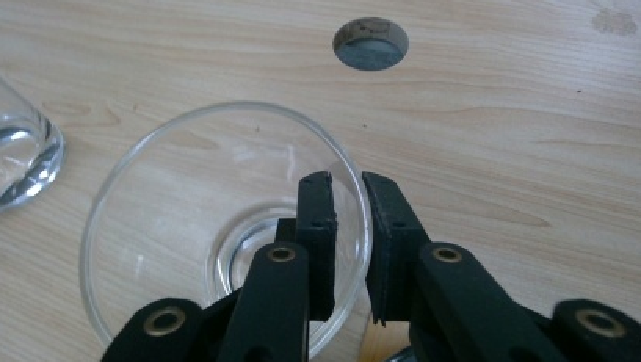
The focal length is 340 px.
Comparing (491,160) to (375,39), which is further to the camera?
(375,39)

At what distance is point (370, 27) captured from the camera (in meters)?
0.233

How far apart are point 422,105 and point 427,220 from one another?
71mm

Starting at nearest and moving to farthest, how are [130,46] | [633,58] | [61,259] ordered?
1. [61,259]
2. [633,58]
3. [130,46]

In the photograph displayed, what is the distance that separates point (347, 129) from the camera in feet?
0.646

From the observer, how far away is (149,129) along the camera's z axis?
0.207m

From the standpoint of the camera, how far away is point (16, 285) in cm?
16.6

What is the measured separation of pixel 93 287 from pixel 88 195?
0.178 feet

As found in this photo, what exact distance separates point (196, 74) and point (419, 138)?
0.149m

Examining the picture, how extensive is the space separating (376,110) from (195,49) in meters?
0.134

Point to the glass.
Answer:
[179, 195]

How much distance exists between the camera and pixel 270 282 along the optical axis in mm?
64

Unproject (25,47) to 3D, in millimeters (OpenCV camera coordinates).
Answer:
(-218, -99, 246)

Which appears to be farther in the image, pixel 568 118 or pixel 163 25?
pixel 163 25

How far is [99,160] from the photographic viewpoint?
0.199 meters

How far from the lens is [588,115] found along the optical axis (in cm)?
19.0

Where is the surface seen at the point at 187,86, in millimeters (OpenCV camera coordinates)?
(-87, -61, 219)

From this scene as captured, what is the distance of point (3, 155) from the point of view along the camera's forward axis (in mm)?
190
